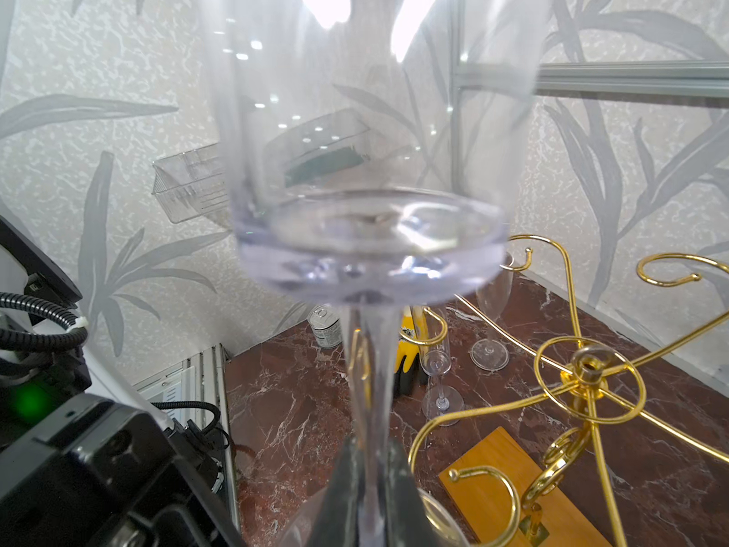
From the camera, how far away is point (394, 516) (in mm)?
64

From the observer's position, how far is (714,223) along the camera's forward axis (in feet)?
1.362

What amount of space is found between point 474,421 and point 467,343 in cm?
15.1

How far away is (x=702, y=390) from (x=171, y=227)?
3.107 ft

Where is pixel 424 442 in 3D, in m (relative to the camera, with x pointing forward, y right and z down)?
(0.488, 0.097, 0.253)

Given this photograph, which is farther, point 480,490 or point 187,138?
point 187,138

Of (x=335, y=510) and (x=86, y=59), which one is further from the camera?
(x=86, y=59)

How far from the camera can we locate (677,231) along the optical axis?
45.5cm

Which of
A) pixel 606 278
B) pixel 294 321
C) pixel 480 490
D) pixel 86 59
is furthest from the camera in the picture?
pixel 294 321

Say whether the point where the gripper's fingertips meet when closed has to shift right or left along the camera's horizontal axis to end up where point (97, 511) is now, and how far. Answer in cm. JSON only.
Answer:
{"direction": "left", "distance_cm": 8.9}

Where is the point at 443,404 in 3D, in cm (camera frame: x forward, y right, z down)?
(52.4, 13.6, 20.9)

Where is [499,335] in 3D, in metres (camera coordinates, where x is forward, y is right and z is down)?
(0.608, 0.270, 0.116)

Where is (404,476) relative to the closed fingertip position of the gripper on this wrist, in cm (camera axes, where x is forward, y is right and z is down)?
(-1.8, 0.8, -0.4)

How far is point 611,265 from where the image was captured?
565 millimetres

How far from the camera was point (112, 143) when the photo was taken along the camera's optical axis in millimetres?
525

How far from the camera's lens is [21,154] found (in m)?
0.487

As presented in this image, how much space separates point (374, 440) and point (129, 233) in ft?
2.279

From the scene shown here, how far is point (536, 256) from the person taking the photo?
0.714 metres

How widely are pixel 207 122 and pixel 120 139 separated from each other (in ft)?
0.461

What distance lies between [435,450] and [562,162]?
534 mm

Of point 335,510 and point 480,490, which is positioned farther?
point 480,490

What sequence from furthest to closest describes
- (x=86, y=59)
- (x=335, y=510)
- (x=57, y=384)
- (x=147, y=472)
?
(x=86, y=59)
(x=57, y=384)
(x=147, y=472)
(x=335, y=510)

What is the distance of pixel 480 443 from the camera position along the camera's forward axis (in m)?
0.448

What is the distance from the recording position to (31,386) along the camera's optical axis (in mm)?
174

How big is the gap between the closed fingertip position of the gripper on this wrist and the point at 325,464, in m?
0.473

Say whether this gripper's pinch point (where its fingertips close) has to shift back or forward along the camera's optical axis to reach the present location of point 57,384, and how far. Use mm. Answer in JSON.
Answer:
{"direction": "forward", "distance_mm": 91}

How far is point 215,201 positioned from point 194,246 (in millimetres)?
105
